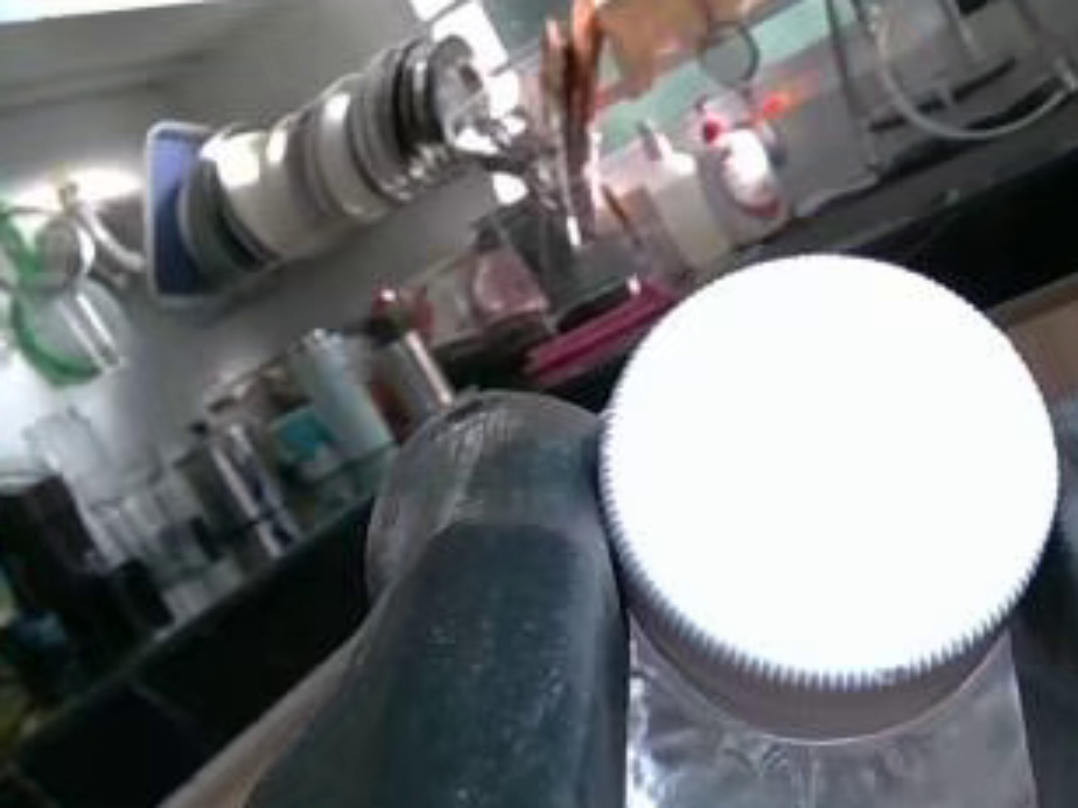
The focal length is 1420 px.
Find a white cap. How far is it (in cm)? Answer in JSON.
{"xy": [827, 452], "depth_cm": 8.7}
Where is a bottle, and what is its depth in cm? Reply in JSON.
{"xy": [827, 568], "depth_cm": 8.3}
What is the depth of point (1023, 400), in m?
0.088
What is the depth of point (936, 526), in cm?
8.4
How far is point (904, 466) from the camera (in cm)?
8.6
